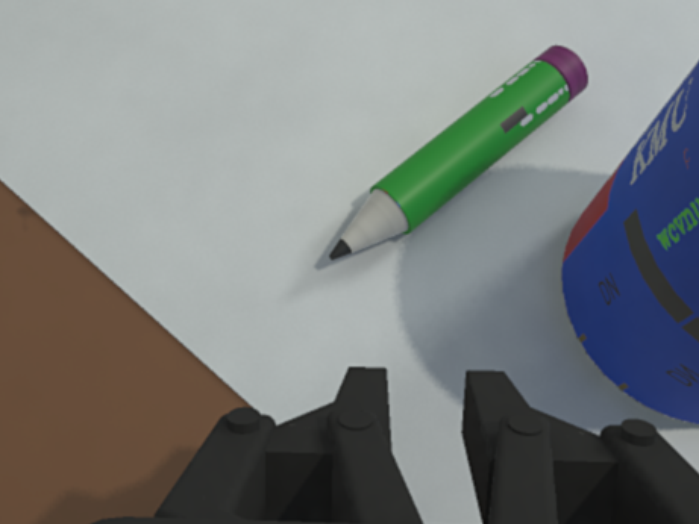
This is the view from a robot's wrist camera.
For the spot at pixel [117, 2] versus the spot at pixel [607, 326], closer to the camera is the spot at pixel [607, 326].
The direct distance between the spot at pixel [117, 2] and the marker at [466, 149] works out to 12.7 cm.
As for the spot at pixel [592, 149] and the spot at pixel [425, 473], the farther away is the spot at pixel [592, 149].
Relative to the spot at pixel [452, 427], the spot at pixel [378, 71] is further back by 3.8 cm.
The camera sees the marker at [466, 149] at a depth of 22.2 cm.
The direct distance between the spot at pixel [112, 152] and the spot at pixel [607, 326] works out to 14.9 cm.
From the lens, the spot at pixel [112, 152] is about 23.6 cm away.
